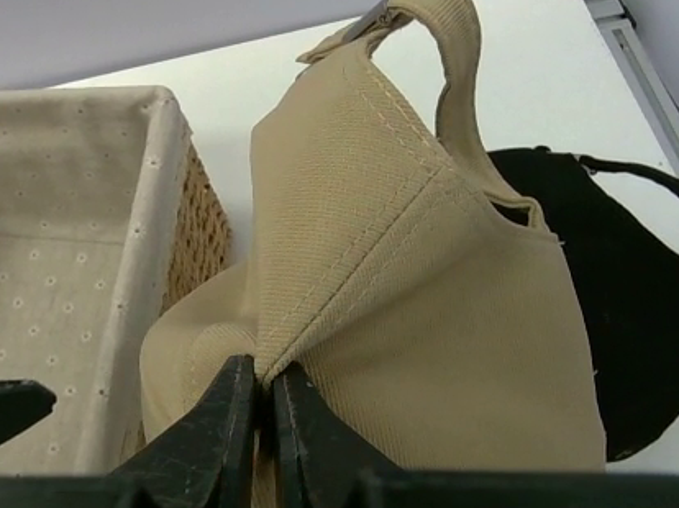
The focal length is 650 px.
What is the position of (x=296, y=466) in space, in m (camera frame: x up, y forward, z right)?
(-0.028, 0.083, -0.006)

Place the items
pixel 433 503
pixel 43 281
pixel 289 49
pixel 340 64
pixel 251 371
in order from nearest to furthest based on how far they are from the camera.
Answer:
pixel 433 503, pixel 251 371, pixel 340 64, pixel 43 281, pixel 289 49

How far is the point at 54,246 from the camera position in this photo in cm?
55.7

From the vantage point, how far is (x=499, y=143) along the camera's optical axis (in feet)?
1.923

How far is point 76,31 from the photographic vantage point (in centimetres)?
61.1

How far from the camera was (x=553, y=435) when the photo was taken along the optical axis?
17.8cm

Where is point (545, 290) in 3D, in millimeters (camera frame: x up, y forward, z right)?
(-10, 176, 53)

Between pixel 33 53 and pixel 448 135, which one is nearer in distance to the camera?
pixel 448 135

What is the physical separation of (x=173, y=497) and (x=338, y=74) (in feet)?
0.403

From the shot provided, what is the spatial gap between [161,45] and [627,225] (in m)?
0.513

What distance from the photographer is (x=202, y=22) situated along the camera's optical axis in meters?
0.633

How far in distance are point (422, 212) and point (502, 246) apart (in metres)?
0.036

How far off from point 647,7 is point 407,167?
63.0 cm

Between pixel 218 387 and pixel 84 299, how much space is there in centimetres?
45.7

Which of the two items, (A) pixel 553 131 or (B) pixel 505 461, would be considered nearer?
(B) pixel 505 461

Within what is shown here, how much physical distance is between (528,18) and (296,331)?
60.3cm

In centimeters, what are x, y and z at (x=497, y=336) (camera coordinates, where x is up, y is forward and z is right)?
(-2.2, 17.3, 4.1)

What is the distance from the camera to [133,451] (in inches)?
13.15

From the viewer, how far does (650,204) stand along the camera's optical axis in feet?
1.800

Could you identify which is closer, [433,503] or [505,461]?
[433,503]

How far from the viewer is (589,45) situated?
24.88 inches

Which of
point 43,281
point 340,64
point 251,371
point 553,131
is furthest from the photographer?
point 553,131

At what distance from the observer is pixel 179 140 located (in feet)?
1.336
